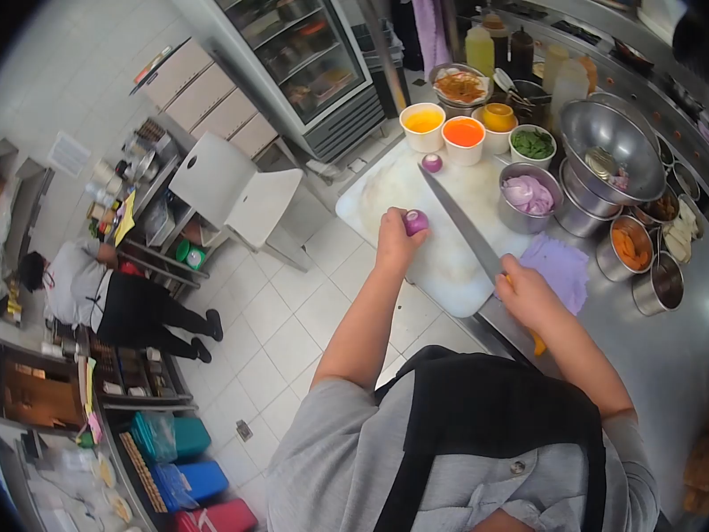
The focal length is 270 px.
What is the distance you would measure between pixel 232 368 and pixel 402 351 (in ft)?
3.65

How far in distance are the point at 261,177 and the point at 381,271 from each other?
3.990ft

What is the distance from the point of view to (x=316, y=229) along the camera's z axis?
1.77 m

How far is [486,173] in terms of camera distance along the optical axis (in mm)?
515

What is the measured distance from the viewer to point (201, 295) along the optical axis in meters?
1.87

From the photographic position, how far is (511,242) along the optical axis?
459 mm

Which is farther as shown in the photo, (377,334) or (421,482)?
(377,334)

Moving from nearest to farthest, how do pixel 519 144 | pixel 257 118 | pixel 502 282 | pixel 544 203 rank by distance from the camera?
1. pixel 502 282
2. pixel 544 203
3. pixel 519 144
4. pixel 257 118

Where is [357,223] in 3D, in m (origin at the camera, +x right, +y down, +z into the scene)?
(0.006, -0.092, 0.593)

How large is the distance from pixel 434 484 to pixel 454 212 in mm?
378

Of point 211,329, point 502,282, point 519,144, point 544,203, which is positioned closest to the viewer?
point 502,282

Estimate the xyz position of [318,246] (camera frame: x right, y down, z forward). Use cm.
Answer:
(-22.5, -12.2, 170.9)

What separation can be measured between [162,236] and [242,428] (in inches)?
52.71

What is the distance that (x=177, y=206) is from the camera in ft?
4.86

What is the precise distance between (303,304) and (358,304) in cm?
117.2

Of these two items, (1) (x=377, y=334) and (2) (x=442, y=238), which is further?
(2) (x=442, y=238)

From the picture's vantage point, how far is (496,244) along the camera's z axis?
47.8 centimetres

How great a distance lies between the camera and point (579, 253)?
0.42 metres

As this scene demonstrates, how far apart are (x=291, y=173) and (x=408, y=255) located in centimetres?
102.8

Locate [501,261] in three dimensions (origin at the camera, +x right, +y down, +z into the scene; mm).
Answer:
(218, -8, 364)

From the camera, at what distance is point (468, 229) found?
15.54 inches

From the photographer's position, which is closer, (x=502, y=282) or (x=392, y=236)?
(x=502, y=282)

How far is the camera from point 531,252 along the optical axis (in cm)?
44.9
